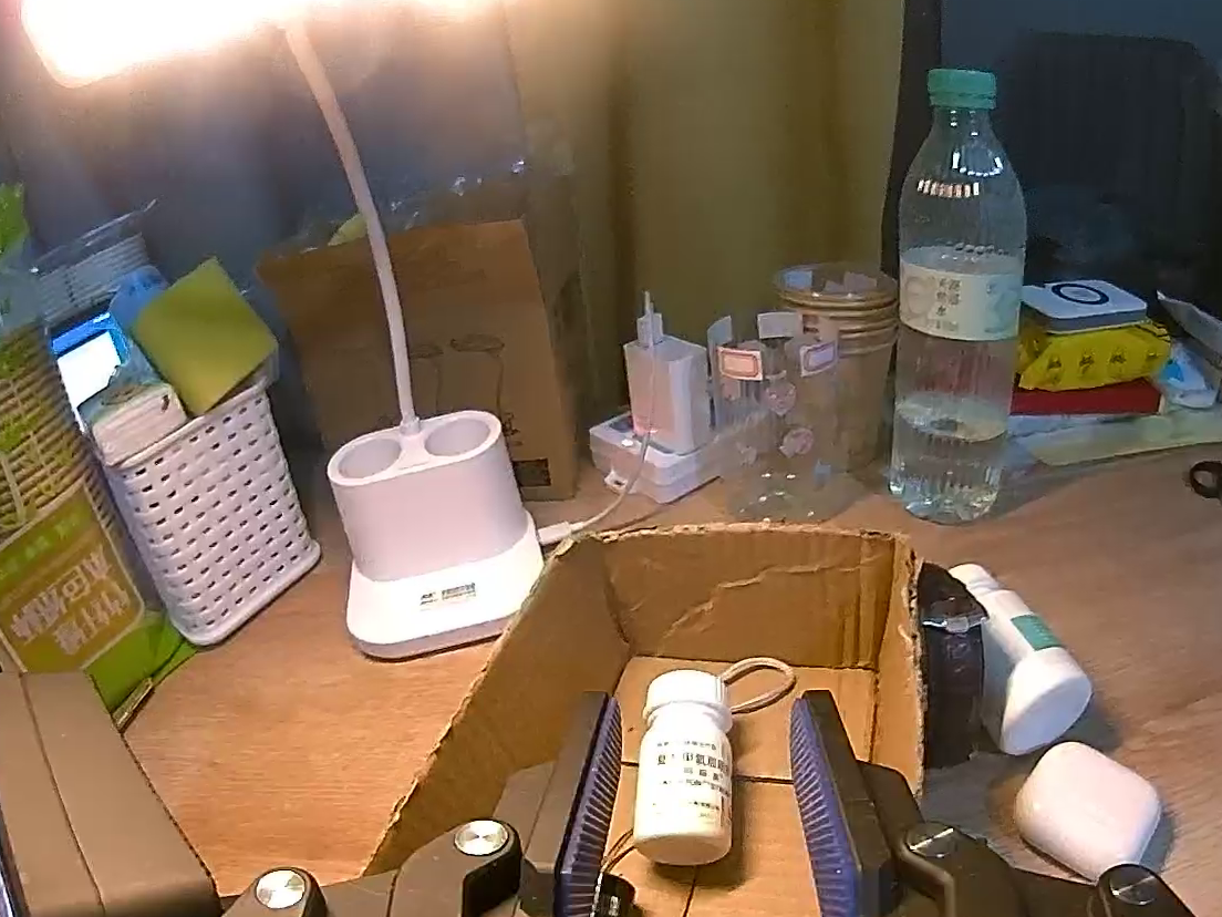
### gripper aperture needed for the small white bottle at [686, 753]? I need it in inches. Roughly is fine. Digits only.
1

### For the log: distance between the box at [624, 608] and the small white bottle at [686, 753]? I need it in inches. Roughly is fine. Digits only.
3

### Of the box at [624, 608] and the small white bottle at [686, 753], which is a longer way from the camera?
box

